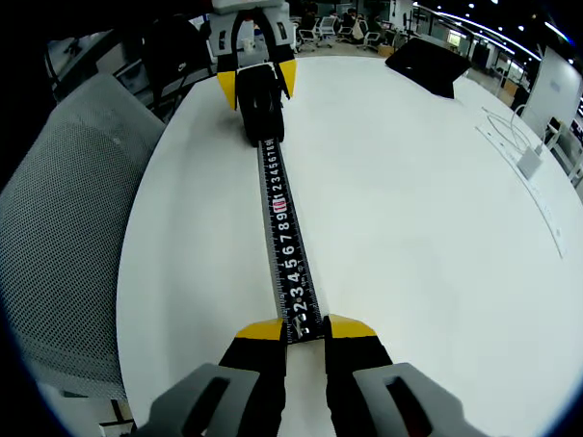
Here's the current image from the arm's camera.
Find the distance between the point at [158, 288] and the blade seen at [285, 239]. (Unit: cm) 12.2 centimeters
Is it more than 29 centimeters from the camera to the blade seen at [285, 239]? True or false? False
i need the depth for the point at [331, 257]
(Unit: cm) 14.8 centimeters
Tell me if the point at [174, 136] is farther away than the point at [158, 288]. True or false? True
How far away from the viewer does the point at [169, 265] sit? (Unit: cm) 15.6 centimeters
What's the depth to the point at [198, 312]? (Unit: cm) 13.3 centimeters
